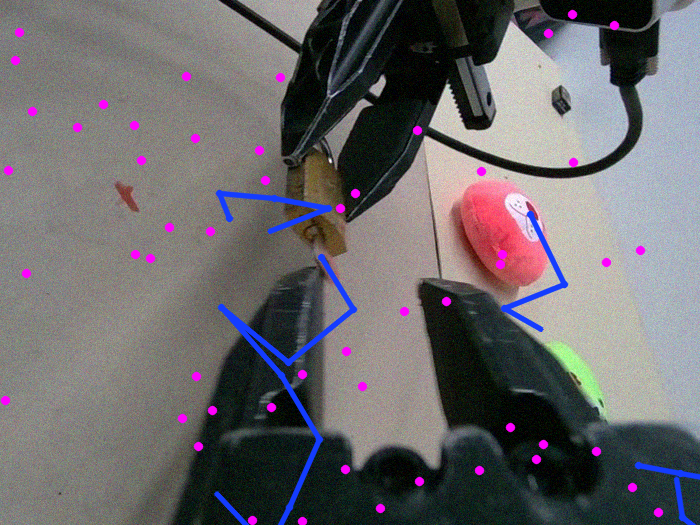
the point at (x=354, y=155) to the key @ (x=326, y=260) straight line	6 centimetres.
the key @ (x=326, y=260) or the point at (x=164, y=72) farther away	The point at (x=164, y=72).
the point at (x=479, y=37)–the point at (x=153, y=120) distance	16 centimetres.
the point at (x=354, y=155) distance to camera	16 centimetres.
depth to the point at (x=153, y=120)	21 centimetres.
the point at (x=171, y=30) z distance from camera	24 centimetres.
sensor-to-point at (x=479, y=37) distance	15 centimetres.
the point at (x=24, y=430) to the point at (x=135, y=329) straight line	5 centimetres.
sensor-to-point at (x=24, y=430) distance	14 centimetres.
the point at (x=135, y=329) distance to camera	17 centimetres.
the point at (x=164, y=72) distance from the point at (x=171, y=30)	3 centimetres.
